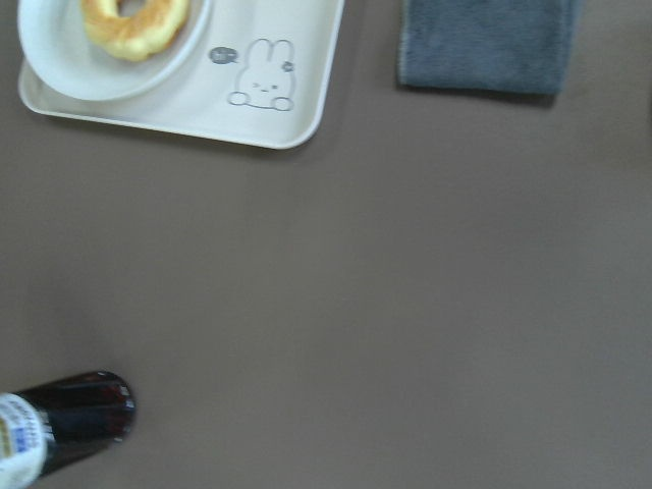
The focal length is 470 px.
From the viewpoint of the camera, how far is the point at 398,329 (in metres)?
0.36

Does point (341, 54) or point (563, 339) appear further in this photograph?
point (341, 54)

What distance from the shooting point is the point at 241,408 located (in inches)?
14.95

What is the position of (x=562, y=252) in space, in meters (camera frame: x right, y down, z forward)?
(0.170, 0.007, 0.341)

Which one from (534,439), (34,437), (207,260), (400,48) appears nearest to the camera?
(34,437)

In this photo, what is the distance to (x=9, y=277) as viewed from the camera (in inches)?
17.54

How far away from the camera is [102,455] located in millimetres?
404

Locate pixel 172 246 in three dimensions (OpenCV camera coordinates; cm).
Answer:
(-13.5, 0.3, 41.1)

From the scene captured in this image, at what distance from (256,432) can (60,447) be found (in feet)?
0.45

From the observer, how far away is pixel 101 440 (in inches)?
14.38

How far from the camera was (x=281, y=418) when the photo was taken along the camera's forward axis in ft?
1.22

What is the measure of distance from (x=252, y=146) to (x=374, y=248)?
13.8 cm

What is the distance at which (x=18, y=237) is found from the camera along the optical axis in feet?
1.47

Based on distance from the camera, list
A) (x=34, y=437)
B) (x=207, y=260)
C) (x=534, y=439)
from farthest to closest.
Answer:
1. (x=207, y=260)
2. (x=534, y=439)
3. (x=34, y=437)

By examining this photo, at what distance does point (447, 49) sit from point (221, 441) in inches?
14.17

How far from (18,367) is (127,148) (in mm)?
225

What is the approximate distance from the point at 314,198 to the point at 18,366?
315 mm

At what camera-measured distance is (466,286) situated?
35.3 cm

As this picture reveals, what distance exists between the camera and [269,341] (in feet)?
1.25

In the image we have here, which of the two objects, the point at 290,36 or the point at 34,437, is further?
the point at 290,36

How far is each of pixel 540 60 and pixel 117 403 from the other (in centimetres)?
42.6

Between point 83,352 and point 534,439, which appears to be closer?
point 534,439

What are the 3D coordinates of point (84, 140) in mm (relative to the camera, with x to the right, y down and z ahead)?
(-230, -98, 446)
